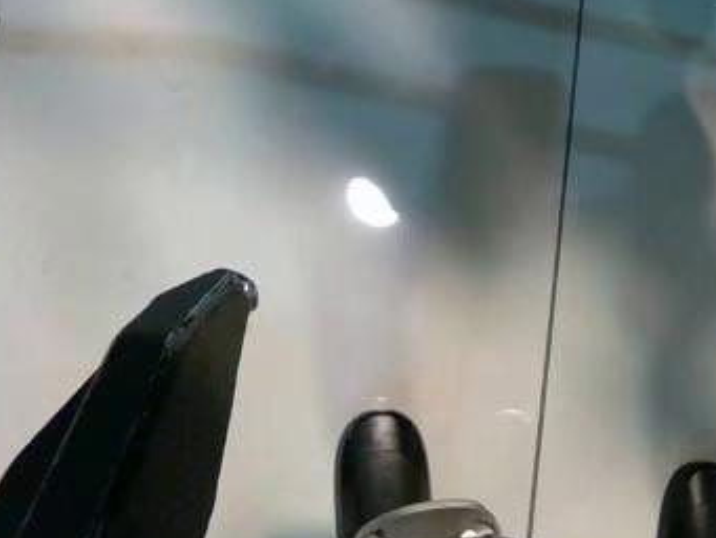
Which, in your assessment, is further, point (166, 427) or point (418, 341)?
point (418, 341)

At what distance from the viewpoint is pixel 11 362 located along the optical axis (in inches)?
24.45

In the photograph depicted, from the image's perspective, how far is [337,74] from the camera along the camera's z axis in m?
0.644

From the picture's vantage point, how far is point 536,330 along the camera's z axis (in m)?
0.649

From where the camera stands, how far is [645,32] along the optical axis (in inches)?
26.34

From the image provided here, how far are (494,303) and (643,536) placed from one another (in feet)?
0.690

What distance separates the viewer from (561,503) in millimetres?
643

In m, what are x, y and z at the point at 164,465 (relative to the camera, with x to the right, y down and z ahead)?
(-0.018, 0.018, 0.085)

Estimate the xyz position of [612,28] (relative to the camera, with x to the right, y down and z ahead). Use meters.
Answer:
(0.207, -0.197, 0.666)

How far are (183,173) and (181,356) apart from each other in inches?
22.05

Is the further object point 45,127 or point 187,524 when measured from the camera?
point 45,127

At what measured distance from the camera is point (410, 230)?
0.644 meters

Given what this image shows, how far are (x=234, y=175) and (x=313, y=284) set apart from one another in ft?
0.327

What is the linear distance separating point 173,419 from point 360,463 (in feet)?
1.782

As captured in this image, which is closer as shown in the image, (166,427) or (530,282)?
(166,427)

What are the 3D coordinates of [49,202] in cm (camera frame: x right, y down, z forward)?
(-21.8, -4.9, 62.5)

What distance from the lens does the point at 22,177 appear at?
624mm

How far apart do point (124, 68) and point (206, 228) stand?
13.2 centimetres

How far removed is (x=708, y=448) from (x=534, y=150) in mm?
272

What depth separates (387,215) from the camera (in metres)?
0.644

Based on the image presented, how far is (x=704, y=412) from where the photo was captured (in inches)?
25.89
